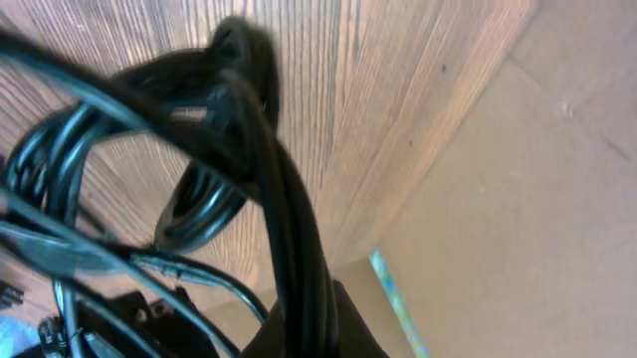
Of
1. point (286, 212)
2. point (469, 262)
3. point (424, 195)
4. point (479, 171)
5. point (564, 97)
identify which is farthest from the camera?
point (424, 195)

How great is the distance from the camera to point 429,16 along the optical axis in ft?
1.181

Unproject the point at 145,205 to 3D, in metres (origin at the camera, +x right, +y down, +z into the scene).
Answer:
(-0.239, 0.035, 0.441)

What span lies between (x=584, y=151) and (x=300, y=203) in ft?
1.566

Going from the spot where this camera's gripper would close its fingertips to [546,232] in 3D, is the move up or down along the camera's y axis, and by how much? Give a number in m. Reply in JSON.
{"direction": "down", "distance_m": 0.045}

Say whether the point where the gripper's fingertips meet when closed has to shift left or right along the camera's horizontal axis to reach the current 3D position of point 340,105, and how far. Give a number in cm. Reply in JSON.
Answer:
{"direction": "right", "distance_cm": 2.8}

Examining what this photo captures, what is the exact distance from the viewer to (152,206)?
448 mm

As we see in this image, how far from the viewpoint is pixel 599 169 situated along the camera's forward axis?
399 millimetres

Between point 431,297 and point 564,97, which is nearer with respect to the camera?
point 564,97

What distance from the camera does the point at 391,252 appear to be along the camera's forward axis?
938mm

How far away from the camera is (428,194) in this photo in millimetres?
718

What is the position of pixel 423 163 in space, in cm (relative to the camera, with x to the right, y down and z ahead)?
(21.0, -3.3, 65.8)

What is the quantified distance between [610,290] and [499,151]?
236 mm

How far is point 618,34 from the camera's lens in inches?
13.86

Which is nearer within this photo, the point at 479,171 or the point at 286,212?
the point at 286,212

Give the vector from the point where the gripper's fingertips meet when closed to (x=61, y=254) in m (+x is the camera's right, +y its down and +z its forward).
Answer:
(-0.110, -0.002, 0.042)

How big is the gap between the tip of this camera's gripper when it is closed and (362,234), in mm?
787

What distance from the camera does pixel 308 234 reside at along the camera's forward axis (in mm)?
76

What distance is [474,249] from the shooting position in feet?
2.058

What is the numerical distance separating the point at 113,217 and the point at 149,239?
0.085 meters

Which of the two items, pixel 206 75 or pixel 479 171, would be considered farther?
pixel 479 171

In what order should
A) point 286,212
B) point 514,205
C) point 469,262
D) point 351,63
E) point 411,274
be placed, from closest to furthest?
point 286,212 < point 351,63 < point 514,205 < point 469,262 < point 411,274

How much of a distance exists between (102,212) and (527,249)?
63.2cm

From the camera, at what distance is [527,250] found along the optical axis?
1.709 feet

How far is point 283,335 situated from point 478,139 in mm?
578

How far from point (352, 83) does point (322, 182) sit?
212mm

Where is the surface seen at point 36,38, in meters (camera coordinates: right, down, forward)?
(-0.212, -0.106, 0.240)
